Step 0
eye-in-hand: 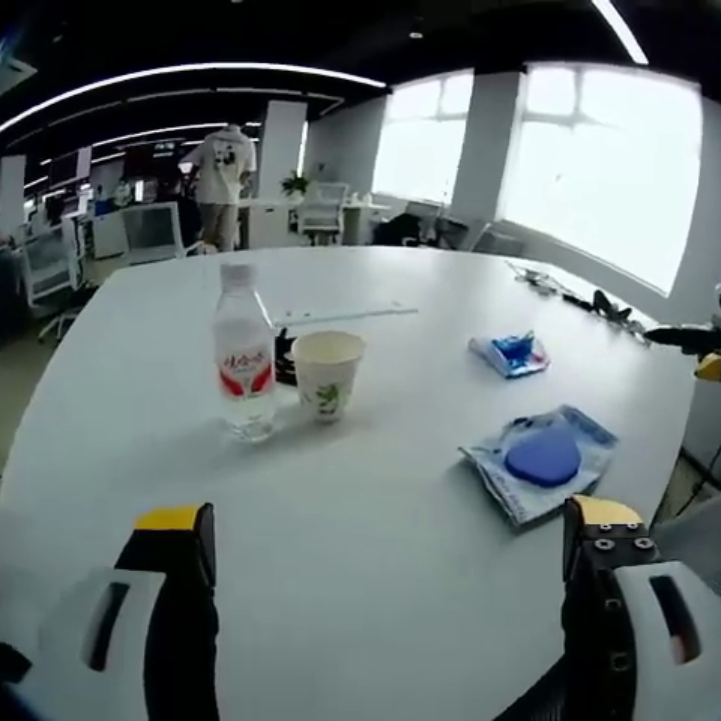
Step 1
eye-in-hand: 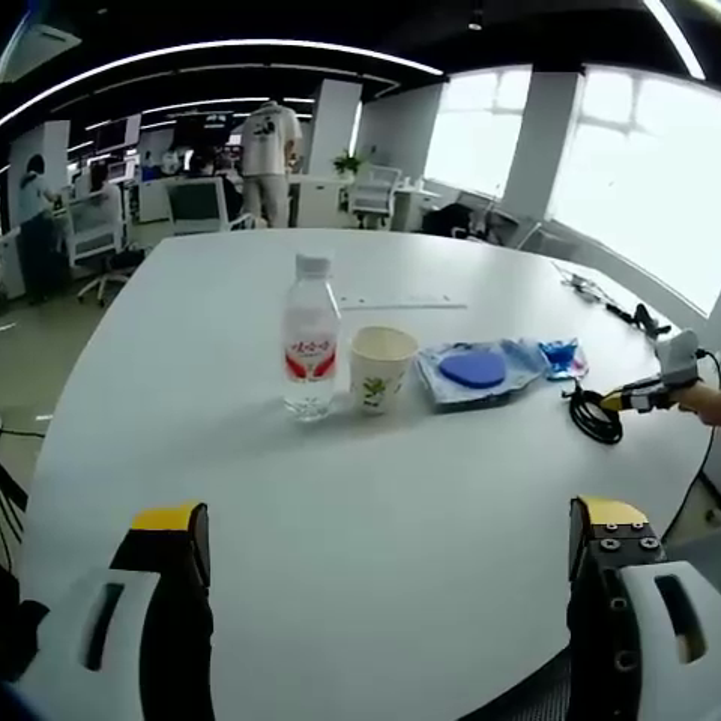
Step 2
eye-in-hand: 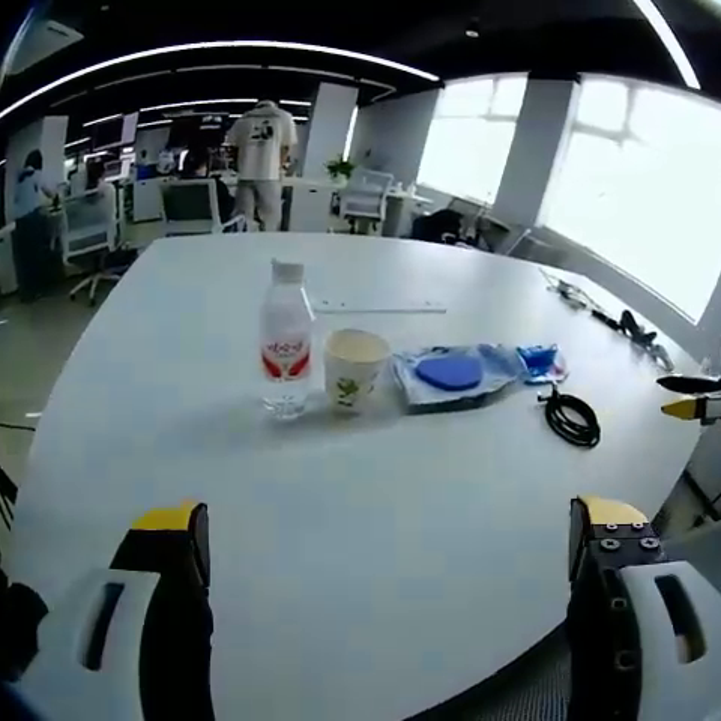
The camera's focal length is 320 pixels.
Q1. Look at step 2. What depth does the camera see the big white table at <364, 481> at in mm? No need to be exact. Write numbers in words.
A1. Two hundred ninety-eight millimetres.

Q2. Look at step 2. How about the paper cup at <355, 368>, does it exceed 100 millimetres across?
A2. Nope.

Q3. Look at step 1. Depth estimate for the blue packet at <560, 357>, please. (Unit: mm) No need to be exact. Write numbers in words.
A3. Five hundred thirteen millimetres.

